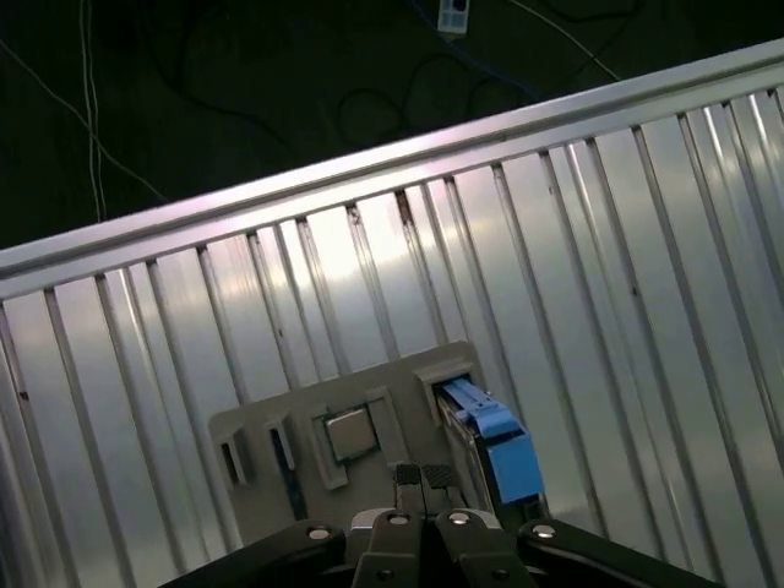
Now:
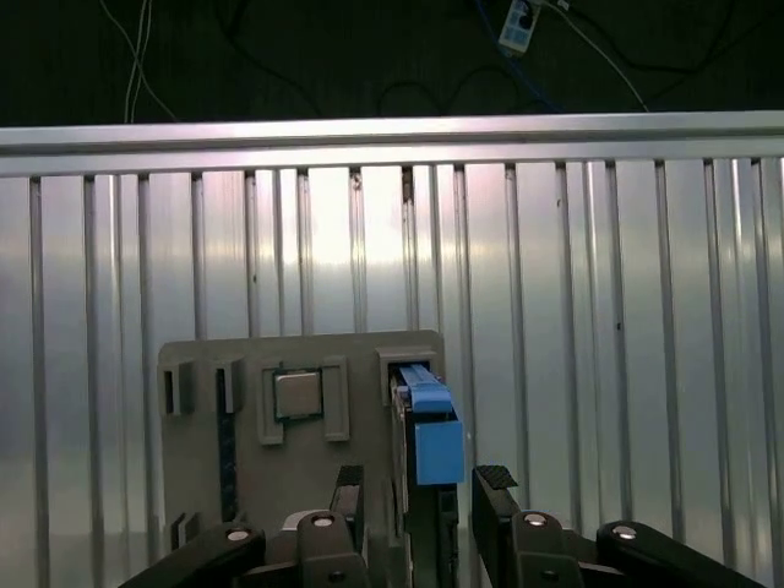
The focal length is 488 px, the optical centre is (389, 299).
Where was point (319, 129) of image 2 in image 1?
[306, 175]
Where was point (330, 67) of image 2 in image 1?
[281, 94]
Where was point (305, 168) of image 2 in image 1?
[303, 216]
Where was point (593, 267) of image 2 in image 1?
[598, 243]
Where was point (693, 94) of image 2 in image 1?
[637, 34]
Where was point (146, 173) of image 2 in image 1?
[153, 258]
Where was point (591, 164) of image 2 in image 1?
[572, 146]
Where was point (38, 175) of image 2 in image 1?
[51, 286]
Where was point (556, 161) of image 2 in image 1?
[539, 150]
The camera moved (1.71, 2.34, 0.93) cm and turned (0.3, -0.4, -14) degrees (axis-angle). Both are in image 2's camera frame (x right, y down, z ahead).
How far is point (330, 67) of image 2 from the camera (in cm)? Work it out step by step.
Match in image 1: (281, 94)
Lens distortion: small
Corrected for the turn = (281, 94) rotated by (-0.3, 0.4, 14) degrees = (337, 78)
Parallax in y = 78 - 67 = 11 px
Pixels from centre = 78 - 299 = -221 px
Depth = (focal length * move down - pixels from centre * move ahead) / parallax = (488 * 2.34 - (-221) * 0.93) / 11 = (1141.92 - (-205.53)) / 11 = 1347.45 / 11 = 122.5 cm
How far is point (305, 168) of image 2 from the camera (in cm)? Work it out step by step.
Match in image 1: (303, 216)
Lens distortion: small
Corrected for the turn = (303, 216) rotated by (-0.3, 0.4, 14) degrees = (329, 201)
Parallax in y = 201 - 168 = 33 px
Pixels from centre = 201 - 299 = -98 px
Depth = (focal length * move down - pixels from centre * move ahead) / parallax = (488 * 2.34 - (-98) * 0.93) / 33 = (1141.92 - (-91.14)) / 33 = 1233.06 / 33 = 37.4 cm
